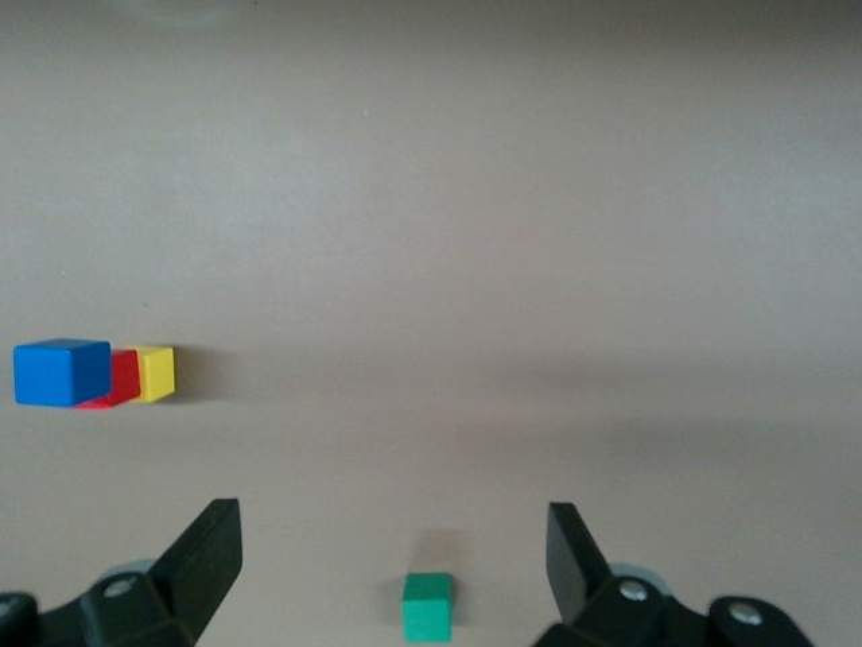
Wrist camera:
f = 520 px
Straight-line range from the fingertips to the red cube at 124,360: 44.0 centimeters.
Straight-line range from the fingertips to the green cube at 426,600: 43.8 centimeters.
Straight-line range from the fingertips to the blue block at 58,371: 39.6 centimeters.
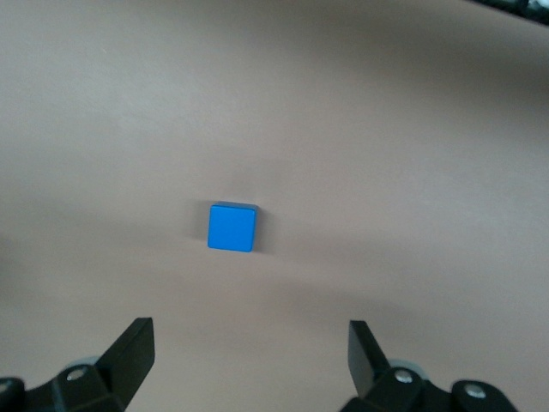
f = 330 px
Straight-line range from the fingertips to the blue block: 21.1 centimeters.
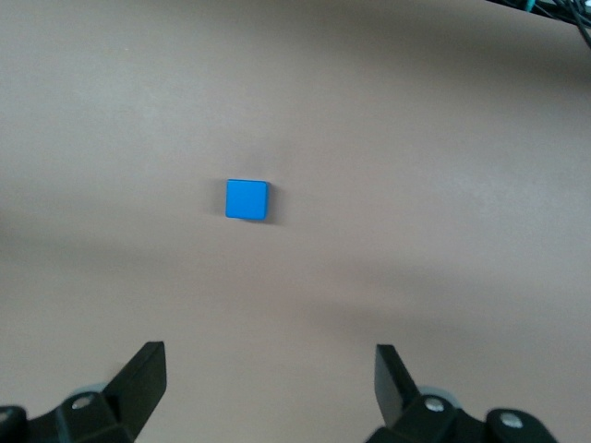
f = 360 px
Straight-line range from the fingertips to the blue block: 30.9 centimeters.
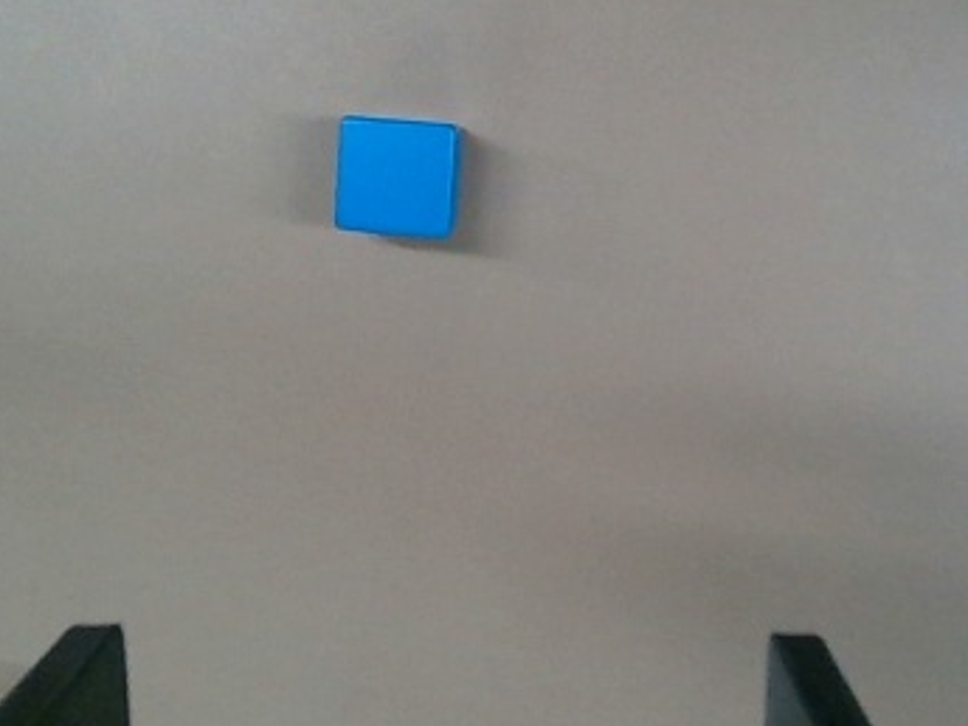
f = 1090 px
Straight-line range from the fingertips to the blue block: 32.1 centimeters.
